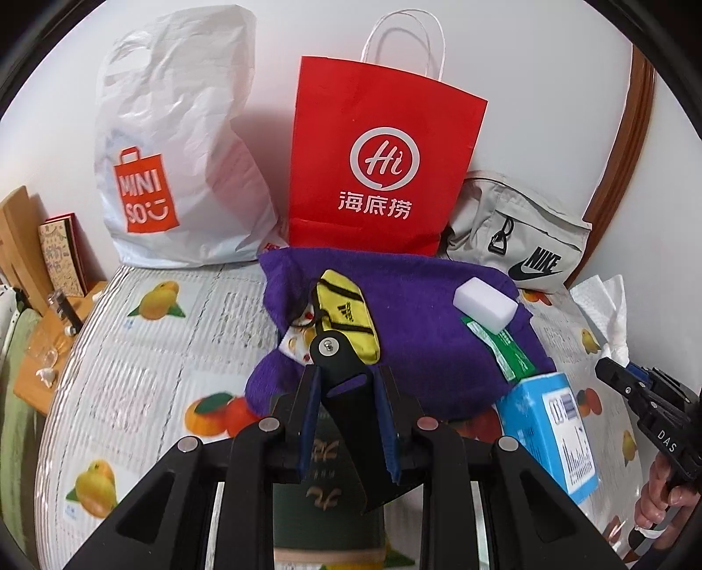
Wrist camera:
Operator: What's the camera depth reading for the fruit-print bed cover at pixel (132, 373)?
Robot: Approximately 8.3 inches.
Operator: What's the z-distance of the green packet at pixel (498, 347) from the camera?
Robot: Its depth is about 12.0 inches.
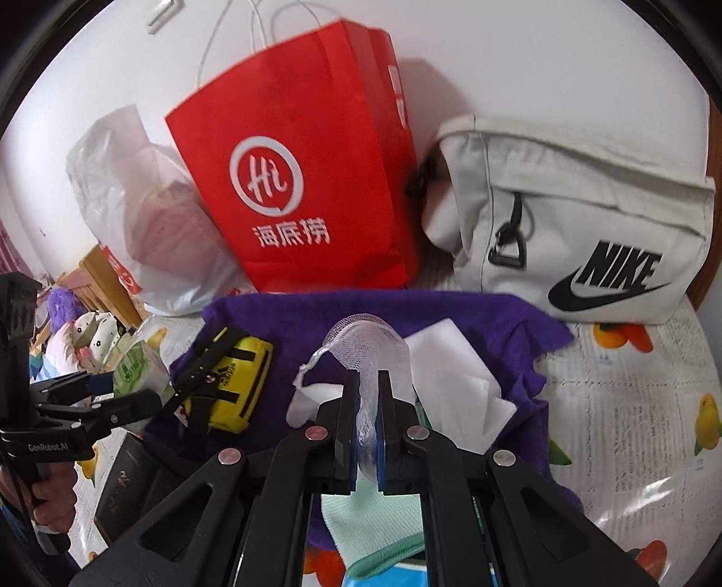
Operator: What's the camera depth reading for the green pack at pixel (136, 366)?
Robot: Approximately 5.7 inches.
Operator: What's the z-distance of the grey Nike bag at pixel (578, 226) from the camera?
Robot: Its depth is about 6.4 inches.
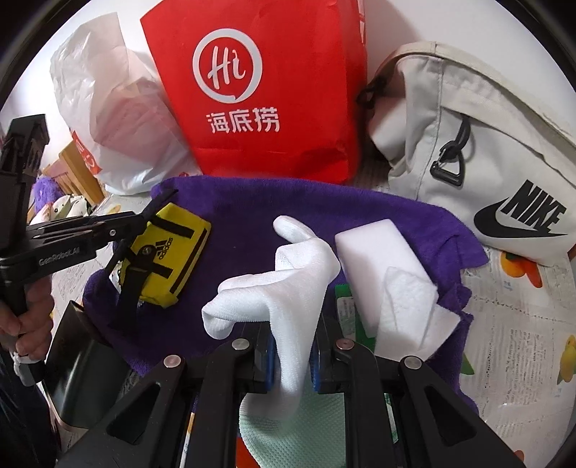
Operator: What's the camera depth reading for the white wipe at pixel (410, 310)?
Robot: Approximately 4.1 inches.
Operator: What's the z-distance of the white glove at pixel (288, 288) from the camera?
Robot: Its depth is about 3.6 inches.
